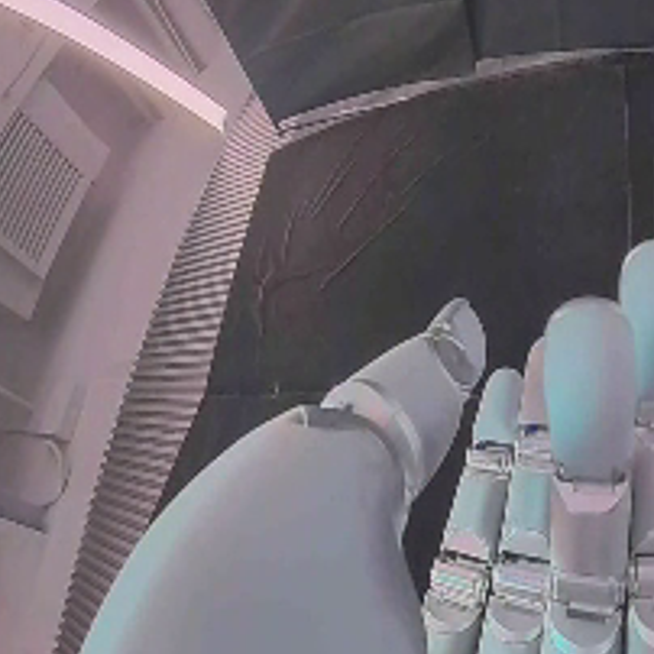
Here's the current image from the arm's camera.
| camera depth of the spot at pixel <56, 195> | 172.7 cm |
